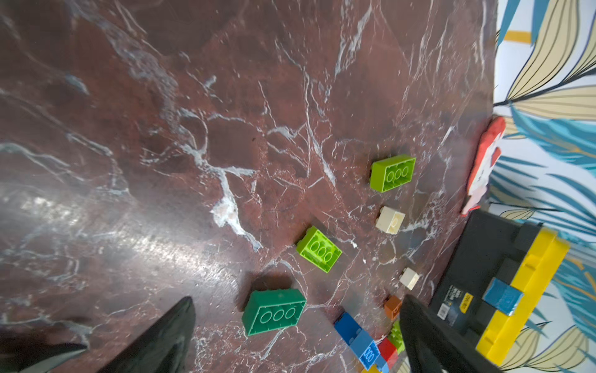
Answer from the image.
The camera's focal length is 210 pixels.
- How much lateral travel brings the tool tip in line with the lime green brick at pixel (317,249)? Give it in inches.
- 0.9 inches to the right.
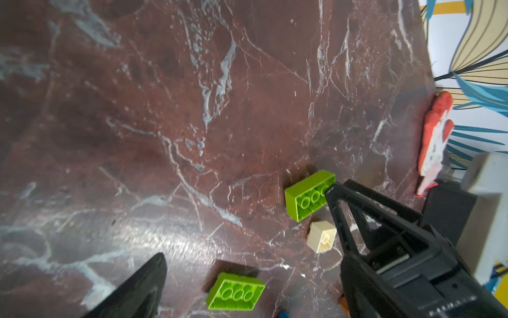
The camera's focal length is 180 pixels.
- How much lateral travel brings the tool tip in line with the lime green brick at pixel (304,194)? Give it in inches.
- 2.3 inches to the right.
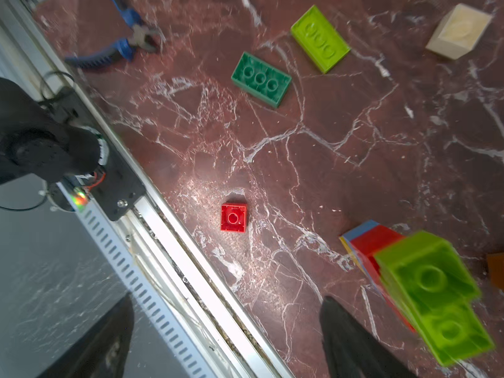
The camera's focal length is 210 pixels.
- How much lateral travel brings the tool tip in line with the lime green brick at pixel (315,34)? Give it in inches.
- 4.0 inches to the right.
